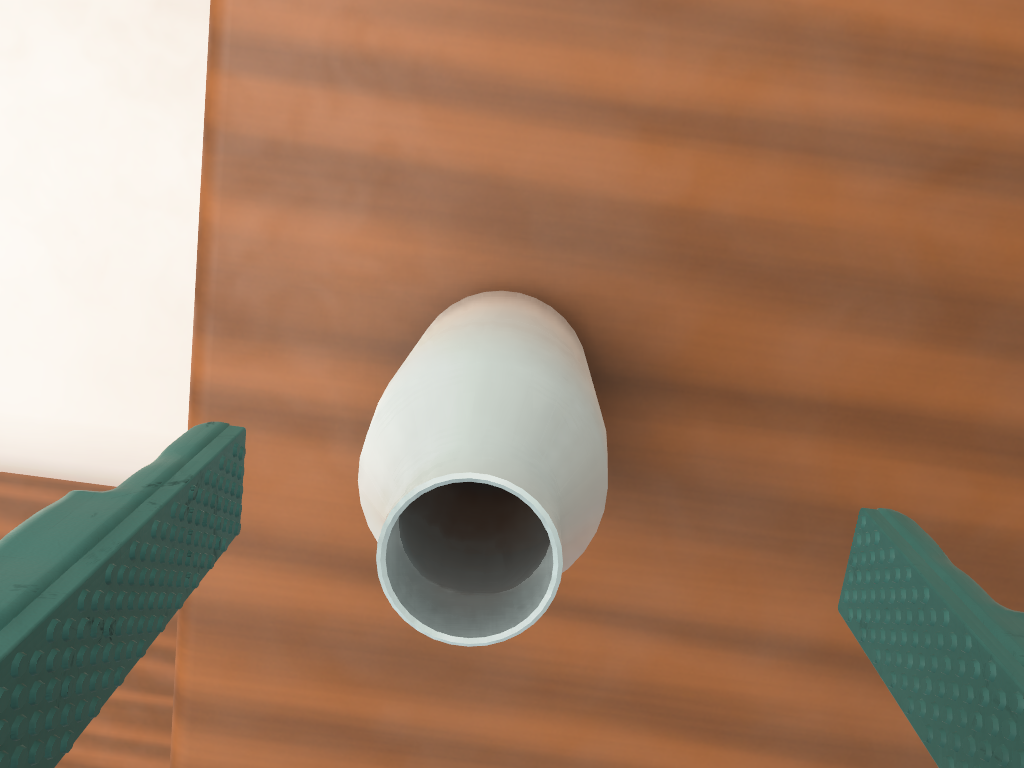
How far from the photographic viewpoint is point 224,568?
405 millimetres

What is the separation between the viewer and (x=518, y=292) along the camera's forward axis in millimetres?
375

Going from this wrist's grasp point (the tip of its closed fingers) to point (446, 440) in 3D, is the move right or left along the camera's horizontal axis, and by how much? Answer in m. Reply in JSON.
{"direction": "left", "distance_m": 0.022}

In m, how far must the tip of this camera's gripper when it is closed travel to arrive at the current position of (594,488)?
0.04

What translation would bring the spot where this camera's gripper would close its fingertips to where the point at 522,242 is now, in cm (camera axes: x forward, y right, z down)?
(16.5, -0.3, -8.3)

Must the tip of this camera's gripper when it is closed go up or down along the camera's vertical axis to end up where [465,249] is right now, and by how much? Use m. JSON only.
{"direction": "up", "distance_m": 0.080}

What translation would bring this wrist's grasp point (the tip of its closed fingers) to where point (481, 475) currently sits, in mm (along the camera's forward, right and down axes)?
(-3, -14, -10)

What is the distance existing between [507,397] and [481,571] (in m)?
0.07

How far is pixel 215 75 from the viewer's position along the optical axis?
36.1 centimetres

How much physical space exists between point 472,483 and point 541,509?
0.486 feet

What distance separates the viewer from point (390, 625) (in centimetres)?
40.9

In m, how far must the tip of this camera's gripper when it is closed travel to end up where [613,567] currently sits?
0.20

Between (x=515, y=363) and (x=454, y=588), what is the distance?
2.46 inches

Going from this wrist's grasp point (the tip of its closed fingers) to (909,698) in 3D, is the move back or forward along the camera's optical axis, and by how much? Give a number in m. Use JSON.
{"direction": "back", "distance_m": 0.038}

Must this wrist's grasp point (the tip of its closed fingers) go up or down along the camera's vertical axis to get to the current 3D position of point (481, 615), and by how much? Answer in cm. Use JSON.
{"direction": "down", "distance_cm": 2.4}

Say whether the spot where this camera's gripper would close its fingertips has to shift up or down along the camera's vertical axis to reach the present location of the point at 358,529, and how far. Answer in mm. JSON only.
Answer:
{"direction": "down", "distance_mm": 31}

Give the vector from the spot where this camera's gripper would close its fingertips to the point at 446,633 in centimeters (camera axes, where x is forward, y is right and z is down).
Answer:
(0.6, -2.2, 2.6)

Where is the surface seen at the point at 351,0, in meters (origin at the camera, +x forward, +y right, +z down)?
(0.352, -0.058, -0.139)

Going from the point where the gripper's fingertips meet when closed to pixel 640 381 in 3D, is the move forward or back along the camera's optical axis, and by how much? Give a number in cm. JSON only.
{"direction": "forward", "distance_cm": 17.6}

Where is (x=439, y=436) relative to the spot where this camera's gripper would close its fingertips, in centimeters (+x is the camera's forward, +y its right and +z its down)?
(2.2, -2.4, -1.6)
